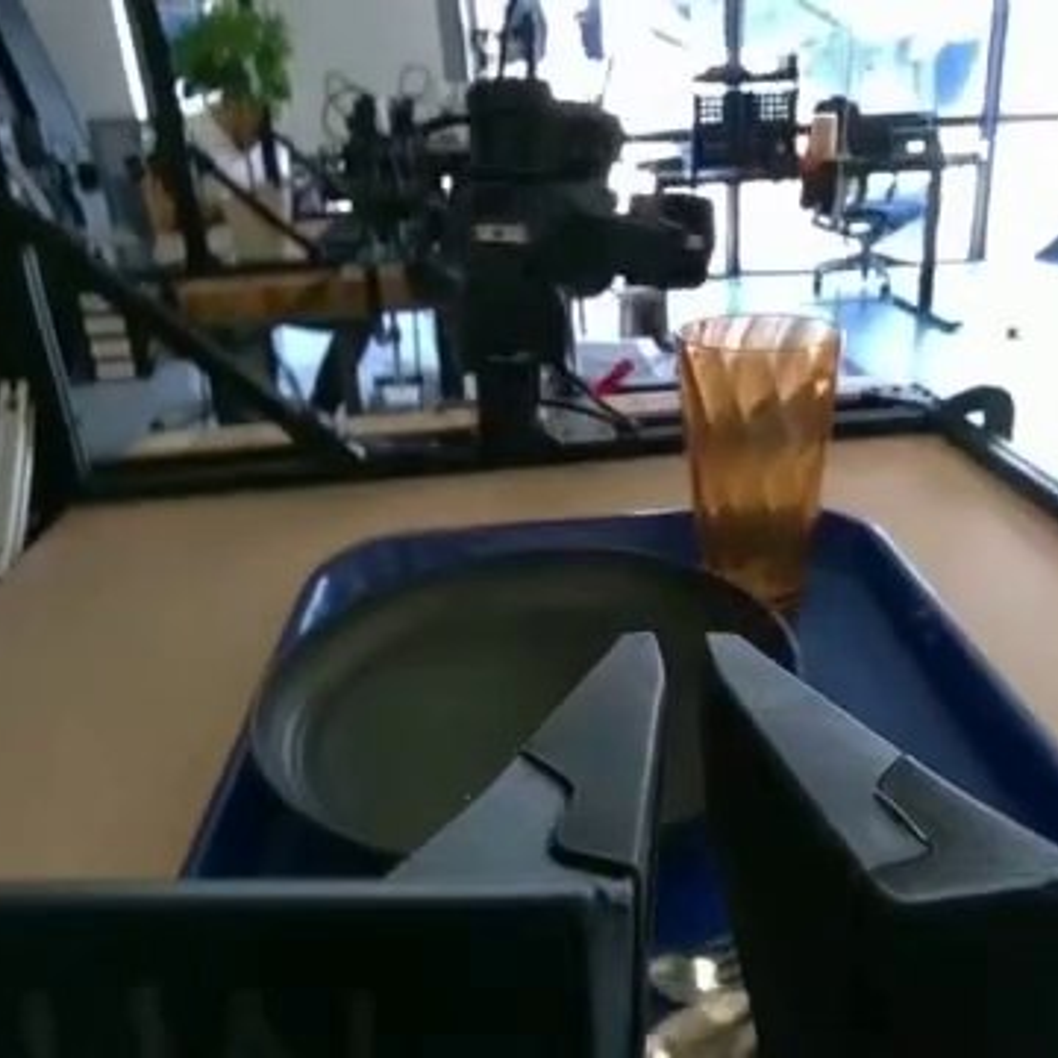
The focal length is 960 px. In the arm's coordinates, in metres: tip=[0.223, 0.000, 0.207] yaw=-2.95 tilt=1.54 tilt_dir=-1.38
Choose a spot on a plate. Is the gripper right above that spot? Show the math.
Plate: pixel (465, 706)
Where the gripper would land: below the image
Gap right in the image ≈ -0.091 m
Gap up in the image ≈ 0.320 m
Image right, in the arm's axes = (cos(yaw), sin(yaw)) = (cos(-2.95), sin(-2.95)) = (-0.982, -0.190)
Image up, in the arm's axes = (-sin(yaw), cos(yaw)) = (0.190, -0.982)
Move = gap right * image right + gap up * image up = -0.091 * (-0.982, -0.190) + 0.320 * (0.190, -0.982) = (0.150, -0.297) m
Goal = tip + move = (0.223, 0.000) + (0.150, -0.297) = (0.373, -0.297) m
Length of the move = sqrt(0.150^2 + (-0.297)^2) = 0.333 m
Lined up (within 0.02 m)? 0.333 >= 0.02, so no
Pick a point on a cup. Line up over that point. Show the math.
Cup: pixel (759, 442)
Where the gripper would land: below the image
Gap right in the image ≈ 0.070 m
Gap up in the image ≈ 0.406 m
Image right, in the arm's axes = (cos(yaw), sin(yaw)) = (cos(-2.95), sin(-2.95)) = (-0.982, -0.190)
Image up, in the arm's axes = (-sin(yaw), cos(yaw)) = (0.190, -0.982)
Move = gap right * image right + gap up * image up = 0.070 * (-0.982, -0.190) + 0.406 * (0.190, -0.982) = (0.008, -0.412) m
Goal = tip + move = (0.223, 0.000) + (0.008, -0.412) = (0.231, -0.412) m
Length of the move = sqrt(0.008^2 + (-0.412)^2) = 0.412 m
Already lined up (within 0.02 m)? 0.412 >= 0.02, so no
